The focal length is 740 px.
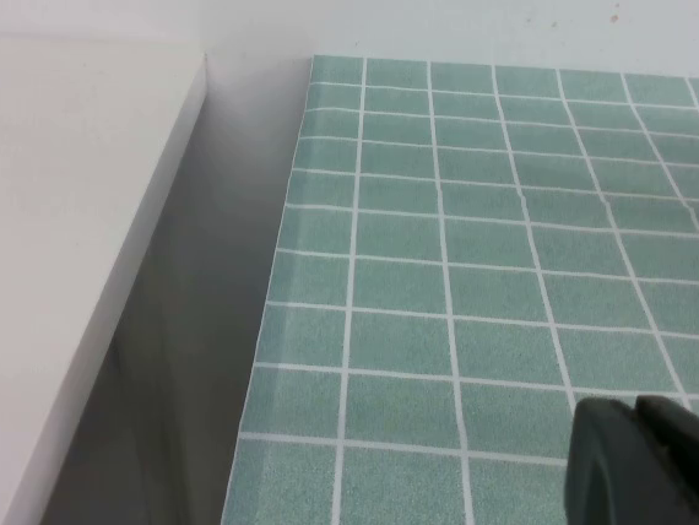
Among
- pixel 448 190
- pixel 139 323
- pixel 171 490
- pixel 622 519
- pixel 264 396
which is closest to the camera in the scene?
pixel 622 519

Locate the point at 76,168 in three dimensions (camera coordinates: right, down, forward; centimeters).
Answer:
(-16.0, -5.5, 43.6)

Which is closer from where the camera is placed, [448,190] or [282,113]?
[448,190]

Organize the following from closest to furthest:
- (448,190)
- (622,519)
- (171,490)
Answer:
(622,519) < (448,190) < (171,490)

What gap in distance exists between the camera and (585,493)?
104 mm

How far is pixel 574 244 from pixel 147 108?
0.946 ft

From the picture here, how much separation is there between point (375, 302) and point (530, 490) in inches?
4.55

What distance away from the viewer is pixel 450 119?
0.51m

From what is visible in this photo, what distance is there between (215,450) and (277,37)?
501 mm

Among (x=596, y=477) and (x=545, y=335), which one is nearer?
(x=596, y=477)

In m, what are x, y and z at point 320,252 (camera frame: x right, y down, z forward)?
(-0.015, -0.005, 0.386)

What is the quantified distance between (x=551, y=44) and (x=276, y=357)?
36.3 centimetres

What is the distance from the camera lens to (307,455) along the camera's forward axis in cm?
28.7

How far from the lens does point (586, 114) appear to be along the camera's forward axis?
52.2cm

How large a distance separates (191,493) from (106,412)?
0.21 meters

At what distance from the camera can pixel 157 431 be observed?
783 millimetres

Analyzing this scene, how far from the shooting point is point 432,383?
1.050 feet

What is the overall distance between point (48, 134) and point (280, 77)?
0.624 feet

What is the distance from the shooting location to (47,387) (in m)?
0.31

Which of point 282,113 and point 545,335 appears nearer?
point 545,335

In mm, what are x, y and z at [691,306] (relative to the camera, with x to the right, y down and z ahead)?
(168, 22, 371)

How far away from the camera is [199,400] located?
0.81 m

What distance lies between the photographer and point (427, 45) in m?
0.57
